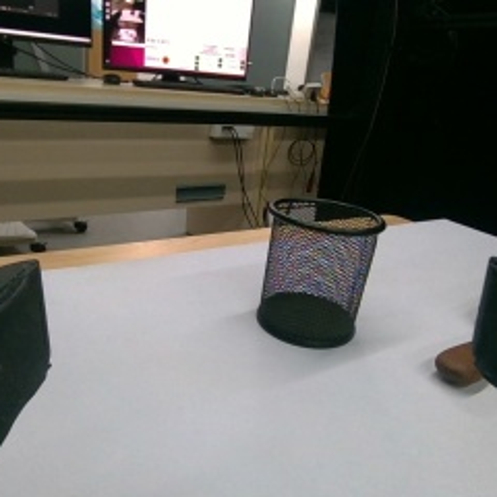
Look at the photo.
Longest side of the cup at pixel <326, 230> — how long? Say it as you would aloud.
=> Twelve centimetres
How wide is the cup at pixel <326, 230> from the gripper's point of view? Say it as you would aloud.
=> Eight centimetres
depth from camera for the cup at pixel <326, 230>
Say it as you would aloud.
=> Thirty-one centimetres
